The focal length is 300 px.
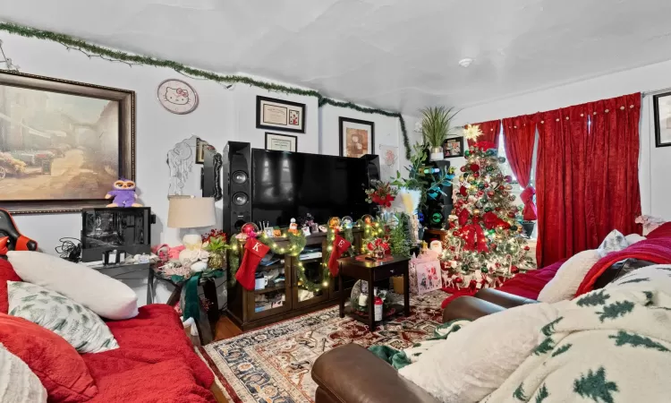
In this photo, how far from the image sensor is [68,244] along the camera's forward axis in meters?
2.47

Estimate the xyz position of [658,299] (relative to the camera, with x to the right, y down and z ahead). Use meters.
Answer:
(0.72, 0.22, 0.67)

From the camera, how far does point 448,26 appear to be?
238 cm

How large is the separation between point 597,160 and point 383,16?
2.99 m

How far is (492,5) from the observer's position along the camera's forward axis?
212 cm

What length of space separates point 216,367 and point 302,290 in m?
1.18

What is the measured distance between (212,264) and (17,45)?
223 cm

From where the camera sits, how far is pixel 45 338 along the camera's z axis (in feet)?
3.38

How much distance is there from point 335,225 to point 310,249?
385 mm

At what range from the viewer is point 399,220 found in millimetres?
3770

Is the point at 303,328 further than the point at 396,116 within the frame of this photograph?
No

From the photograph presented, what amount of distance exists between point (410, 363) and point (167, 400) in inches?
33.7

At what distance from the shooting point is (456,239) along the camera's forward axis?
3.71 metres

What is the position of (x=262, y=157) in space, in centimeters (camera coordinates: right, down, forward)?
(-74, -45, 310)

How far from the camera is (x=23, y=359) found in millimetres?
917

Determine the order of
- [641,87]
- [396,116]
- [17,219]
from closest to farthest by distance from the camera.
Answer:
[17,219] < [641,87] < [396,116]

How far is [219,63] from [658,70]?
4.44 m

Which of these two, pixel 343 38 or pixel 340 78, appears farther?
pixel 340 78

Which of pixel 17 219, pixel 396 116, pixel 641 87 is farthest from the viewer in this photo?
pixel 396 116

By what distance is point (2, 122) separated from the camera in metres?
2.26

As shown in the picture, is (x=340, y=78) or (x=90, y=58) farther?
(x=340, y=78)

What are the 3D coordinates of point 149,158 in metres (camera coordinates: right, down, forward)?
(-1.74, -0.41, 2.86)

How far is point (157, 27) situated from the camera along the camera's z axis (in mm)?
2367
